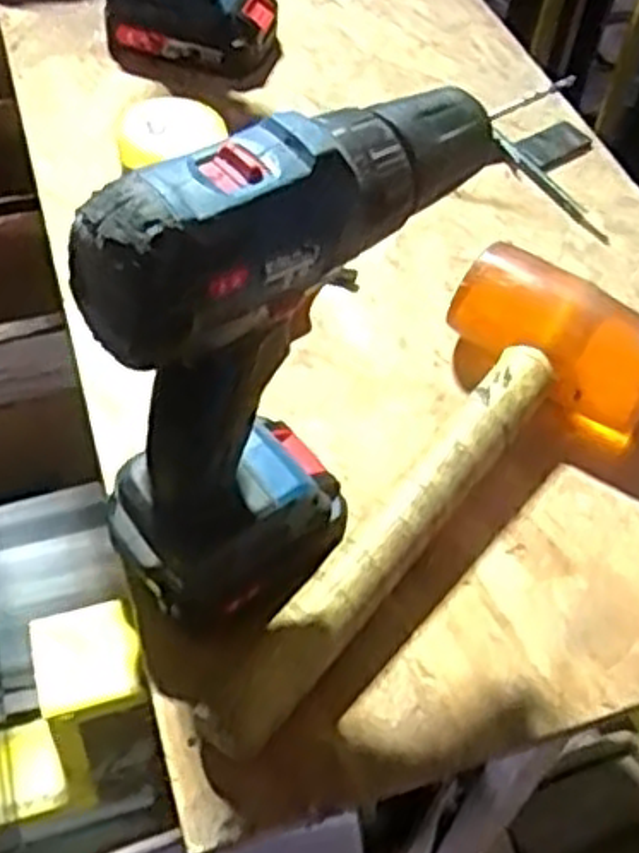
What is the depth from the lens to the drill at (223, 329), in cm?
37.5
